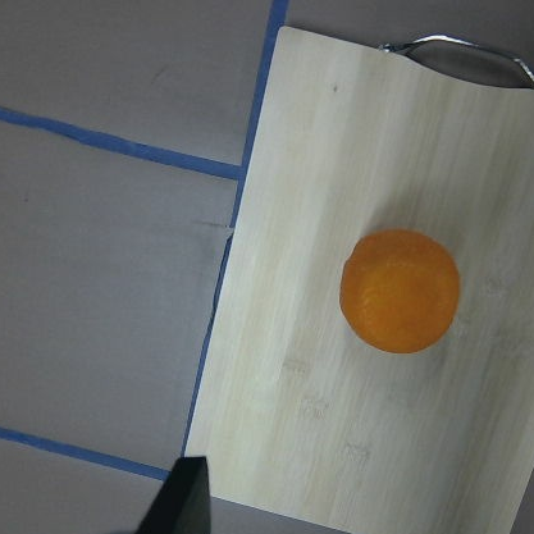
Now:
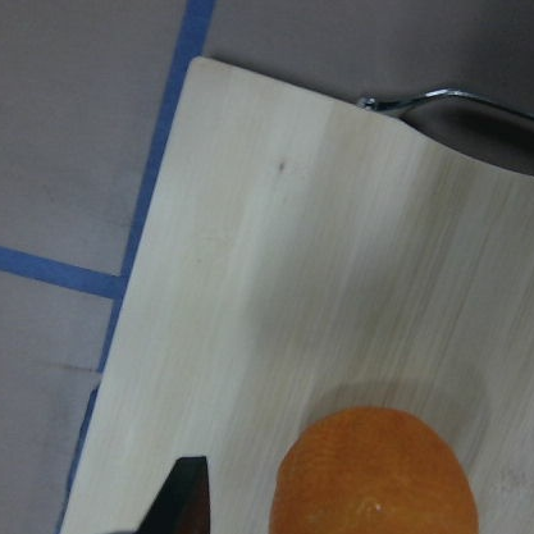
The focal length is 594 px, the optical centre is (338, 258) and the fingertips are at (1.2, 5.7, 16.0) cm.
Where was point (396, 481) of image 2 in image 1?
[408, 249]
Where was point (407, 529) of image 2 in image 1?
[414, 271]
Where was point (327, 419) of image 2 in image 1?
[371, 235]
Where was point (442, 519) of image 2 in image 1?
[434, 267]
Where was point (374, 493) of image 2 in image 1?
[396, 255]
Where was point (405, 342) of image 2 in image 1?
[417, 195]
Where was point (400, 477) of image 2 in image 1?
[411, 247]
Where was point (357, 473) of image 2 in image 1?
[387, 246]
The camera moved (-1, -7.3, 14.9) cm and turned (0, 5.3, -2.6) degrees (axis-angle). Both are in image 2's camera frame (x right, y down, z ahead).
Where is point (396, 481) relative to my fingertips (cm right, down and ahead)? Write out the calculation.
Match in image 1: (408, 249)
Lens distortion: small
With the camera's turn undone = (408, 249) rotated by (0, -5.3, 2.6) degrees = (353, 251)
Shift in y = 251 − 481 = -230 px
Pixels from centre = 251 − 258 = -7 px
Depth = (focal length × move down − pixels from centre × move ahead) / shift = (594 × (-7.3) − (-7) × 14.9) / (-230) = (-4336.2 − (-104.3)) / (-230) = -4231.9 / (-230) = 18.4 cm
Right of the camera = (x − centre x) × depth / focal length = (396 − 338) × 18.4 / 594 = 1.8 cm
Down from the camera = (y − centre y) × depth / focal length = (481 − 258) × 18.4 / 594 = 6.9 cm
Offset = (right, down, depth) − fingertips = (1.8, 6.9, 18.4) − (1.2, 5.7, 16.0) = (0.6, 1.2, 2.4) cm
Between the fingers? no
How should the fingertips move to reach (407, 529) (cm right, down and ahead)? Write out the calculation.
Match in image 1: (414, 271)
Lens distortion: small
With the camera's turn undone = (414, 271) rotated by (0, -5.3, 2.6) degrees = (358, 273)
Shift in y = 273 − 529 = -256 px
Pixels from centre = 273 − 258 = 15 px
Depth = (focal length × move down − pixels from centre × move ahead) / shift = (594 × (-7.3) − 15 × 14.9) / (-256) = (-4336.2 − 223.5) / (-256) = -4559.7 / (-256) = 17.8 cm
Right of the camera = (x − centre x) × depth / focal length = (407 − 338) × 17.8 / 594 = 2.1 cm
Down from the camera = (y − centre y) × depth / focal length = (529 − 258) × 17.8 / 594 = 8.1 cm
Offset = (right, down, depth) − fingertips = (2.1, 8.1, 17.8) − (1.2, 5.7, 16.0) = (0.9, 2.4, 1.8) cm
Between the fingers? no
